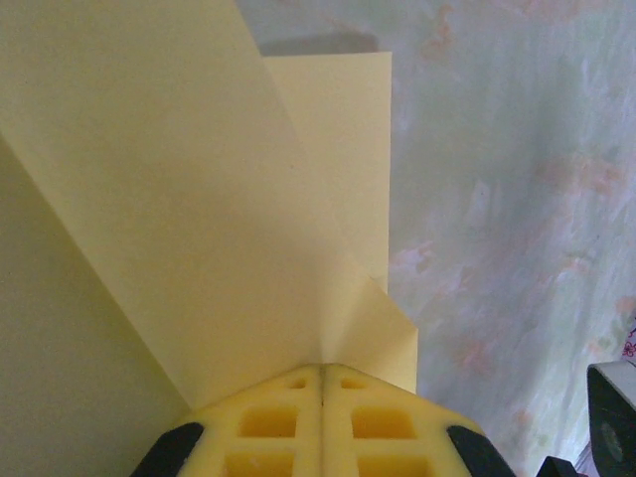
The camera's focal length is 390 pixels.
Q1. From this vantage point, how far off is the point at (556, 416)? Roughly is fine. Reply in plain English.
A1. The point at (556, 416) sits 315 millimeters from the camera.

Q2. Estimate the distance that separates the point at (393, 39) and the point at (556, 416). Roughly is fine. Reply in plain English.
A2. The point at (556, 416) lies at a distance from the point at (393, 39) of about 349 millimeters.

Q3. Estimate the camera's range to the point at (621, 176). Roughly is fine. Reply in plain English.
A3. The distance from the camera to the point at (621, 176) is 252 millimeters.

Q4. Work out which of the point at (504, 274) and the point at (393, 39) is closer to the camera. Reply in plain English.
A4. Out of the point at (504, 274) and the point at (393, 39), closest to the camera is the point at (393, 39).

